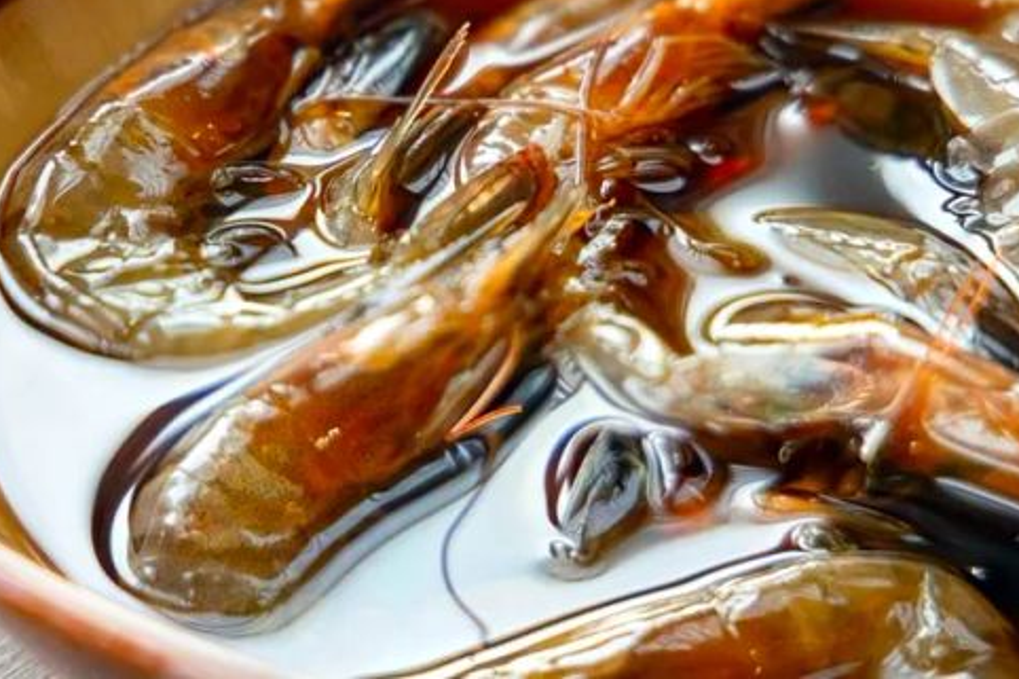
Do you know how wide the raw shrimp near (345,415) is? I need it in m. Format: JSON
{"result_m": 0.021}

